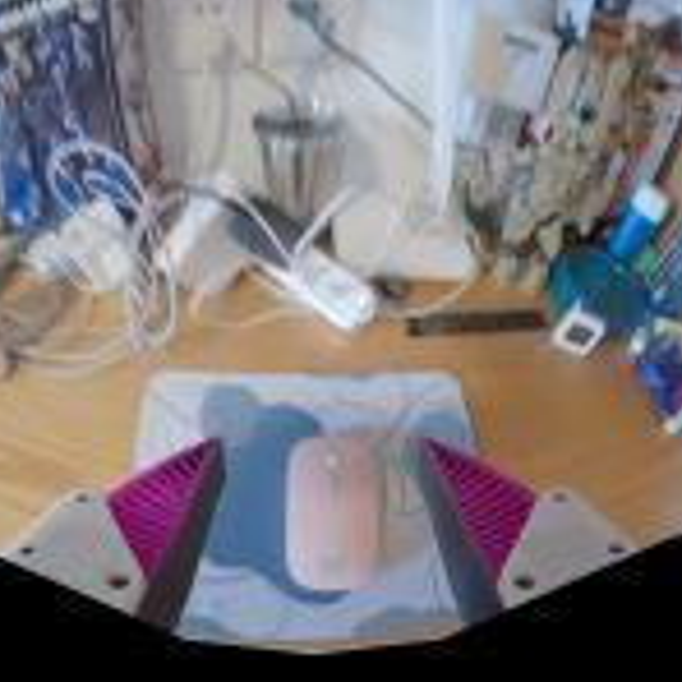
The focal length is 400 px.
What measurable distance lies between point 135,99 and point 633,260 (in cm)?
61.3

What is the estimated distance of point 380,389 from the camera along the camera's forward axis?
330 millimetres

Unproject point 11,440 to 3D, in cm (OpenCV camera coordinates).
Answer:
(-28.4, 10.0, 25.6)

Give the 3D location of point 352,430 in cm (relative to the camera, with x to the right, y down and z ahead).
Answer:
(0.9, 7.0, 30.8)

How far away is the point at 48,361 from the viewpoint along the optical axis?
304 millimetres

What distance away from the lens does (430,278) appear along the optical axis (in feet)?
1.28

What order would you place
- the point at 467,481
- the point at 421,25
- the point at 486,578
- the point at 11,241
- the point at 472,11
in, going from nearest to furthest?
the point at 486,578, the point at 467,481, the point at 472,11, the point at 421,25, the point at 11,241

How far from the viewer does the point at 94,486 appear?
0.833 ft

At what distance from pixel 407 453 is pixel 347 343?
0.362 feet

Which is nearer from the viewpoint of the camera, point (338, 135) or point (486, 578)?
point (486, 578)

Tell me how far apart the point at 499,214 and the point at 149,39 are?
1.399 ft

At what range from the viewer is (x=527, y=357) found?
14.26 inches

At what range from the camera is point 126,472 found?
10.44 inches

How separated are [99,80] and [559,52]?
435mm

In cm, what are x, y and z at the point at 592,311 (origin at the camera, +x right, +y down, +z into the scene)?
(26.0, -2.2, 35.7)

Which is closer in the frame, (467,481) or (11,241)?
(467,481)

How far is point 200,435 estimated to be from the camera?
0.29 meters

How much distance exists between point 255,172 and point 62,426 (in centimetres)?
33.6

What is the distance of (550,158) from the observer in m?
0.29

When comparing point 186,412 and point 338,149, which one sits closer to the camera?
point 186,412

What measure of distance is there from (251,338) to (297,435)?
0.319 ft

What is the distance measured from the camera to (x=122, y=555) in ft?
0.25

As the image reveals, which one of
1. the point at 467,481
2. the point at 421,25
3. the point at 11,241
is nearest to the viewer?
the point at 467,481
